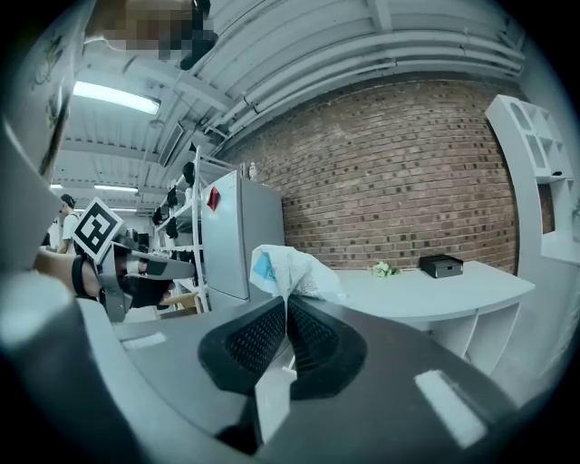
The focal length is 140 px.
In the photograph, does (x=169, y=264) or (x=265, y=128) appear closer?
(x=169, y=264)

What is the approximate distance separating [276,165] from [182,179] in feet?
3.85

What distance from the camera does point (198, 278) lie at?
104.7 centimetres

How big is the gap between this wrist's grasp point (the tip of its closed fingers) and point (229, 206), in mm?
862

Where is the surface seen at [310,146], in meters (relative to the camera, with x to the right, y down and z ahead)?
(0.222, -0.808, 1.197)

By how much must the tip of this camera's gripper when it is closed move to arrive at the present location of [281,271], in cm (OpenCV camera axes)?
(0.2, -2.1, -0.5)

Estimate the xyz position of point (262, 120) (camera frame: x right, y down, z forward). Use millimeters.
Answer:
(-334, -1445, 1521)

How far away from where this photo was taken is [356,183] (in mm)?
997

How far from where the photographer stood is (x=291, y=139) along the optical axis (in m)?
1.31

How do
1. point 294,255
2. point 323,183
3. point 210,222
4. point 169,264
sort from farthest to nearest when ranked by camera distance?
point 323,183, point 210,222, point 169,264, point 294,255

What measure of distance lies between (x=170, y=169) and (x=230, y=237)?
275.4 centimetres

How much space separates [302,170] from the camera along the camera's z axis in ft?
4.10

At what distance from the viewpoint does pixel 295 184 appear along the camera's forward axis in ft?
4.23

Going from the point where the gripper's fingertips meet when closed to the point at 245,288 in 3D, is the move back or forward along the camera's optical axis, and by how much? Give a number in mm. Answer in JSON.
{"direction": "forward", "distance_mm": 722}

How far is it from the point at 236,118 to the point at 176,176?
7.018ft

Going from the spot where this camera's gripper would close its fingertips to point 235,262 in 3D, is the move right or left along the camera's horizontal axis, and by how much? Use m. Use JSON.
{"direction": "left", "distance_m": 0.331}

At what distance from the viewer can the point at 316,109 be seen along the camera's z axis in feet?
3.75

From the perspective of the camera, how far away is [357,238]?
1.01 metres

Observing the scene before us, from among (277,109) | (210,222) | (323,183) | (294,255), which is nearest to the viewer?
(294,255)

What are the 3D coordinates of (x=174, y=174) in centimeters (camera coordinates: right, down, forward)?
(-247.9, -121.2, 237.3)

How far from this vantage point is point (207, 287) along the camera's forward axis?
1056 mm

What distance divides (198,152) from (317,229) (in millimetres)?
1357

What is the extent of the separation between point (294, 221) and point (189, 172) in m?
1.09

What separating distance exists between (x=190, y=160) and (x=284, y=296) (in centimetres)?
298.5

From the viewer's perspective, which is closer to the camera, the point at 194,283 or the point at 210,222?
the point at 210,222

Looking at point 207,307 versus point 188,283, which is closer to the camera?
point 207,307

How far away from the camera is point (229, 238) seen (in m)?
0.86
